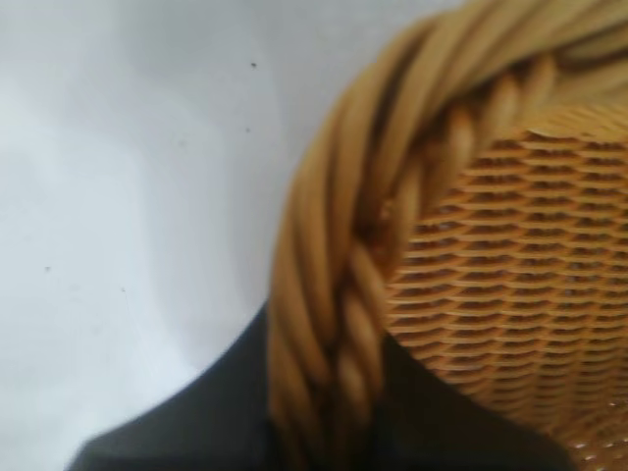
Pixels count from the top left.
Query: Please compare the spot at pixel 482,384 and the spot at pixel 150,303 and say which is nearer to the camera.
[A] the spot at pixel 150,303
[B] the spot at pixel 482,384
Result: [A]
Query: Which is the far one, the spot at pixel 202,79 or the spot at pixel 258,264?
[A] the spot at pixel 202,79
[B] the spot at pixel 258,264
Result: [B]
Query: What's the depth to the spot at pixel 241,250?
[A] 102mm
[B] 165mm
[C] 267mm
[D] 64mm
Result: [B]
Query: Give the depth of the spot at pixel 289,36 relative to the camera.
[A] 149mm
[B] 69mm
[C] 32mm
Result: [A]
